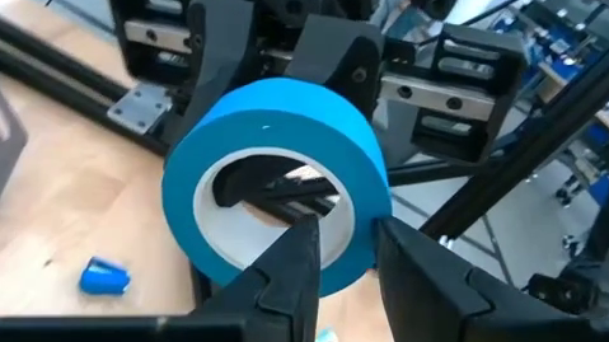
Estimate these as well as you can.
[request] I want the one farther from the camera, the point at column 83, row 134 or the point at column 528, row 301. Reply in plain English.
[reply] In this photo, of the point at column 83, row 134 and the point at column 528, row 301, the more distant one is the point at column 83, row 134.
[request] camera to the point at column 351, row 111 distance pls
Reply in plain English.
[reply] Seen from the camera, the point at column 351, row 111 lies at a depth of 11.3 cm.
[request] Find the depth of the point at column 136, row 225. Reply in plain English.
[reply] Seen from the camera, the point at column 136, row 225 lies at a depth of 42.9 cm.
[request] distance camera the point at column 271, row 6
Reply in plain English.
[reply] The estimated depth of the point at column 271, row 6 from the camera is 17.1 cm.
